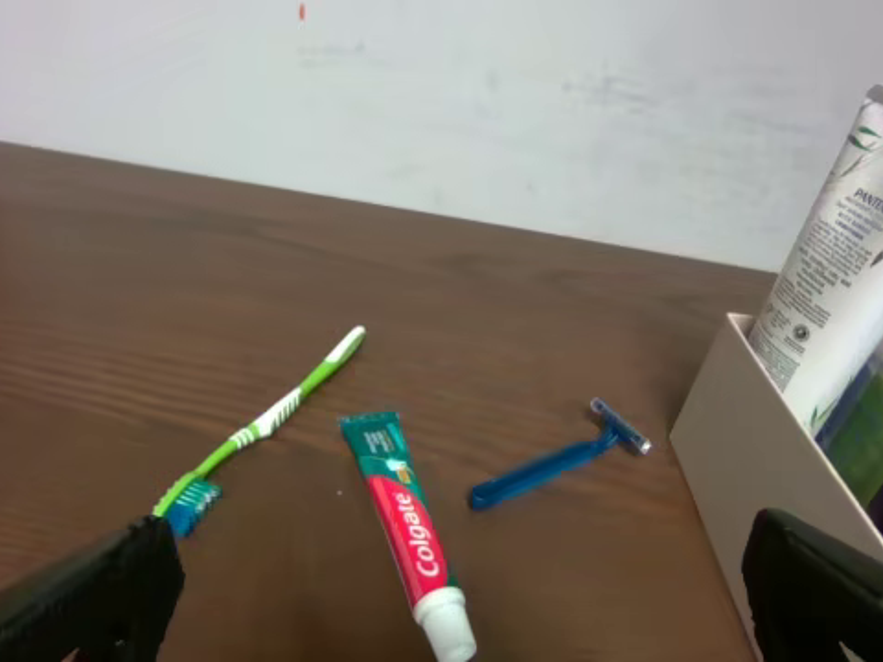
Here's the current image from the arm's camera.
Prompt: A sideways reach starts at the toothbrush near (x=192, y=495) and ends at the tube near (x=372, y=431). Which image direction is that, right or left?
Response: Right

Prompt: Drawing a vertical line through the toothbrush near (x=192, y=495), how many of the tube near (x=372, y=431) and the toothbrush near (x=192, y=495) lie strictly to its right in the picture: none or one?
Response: One

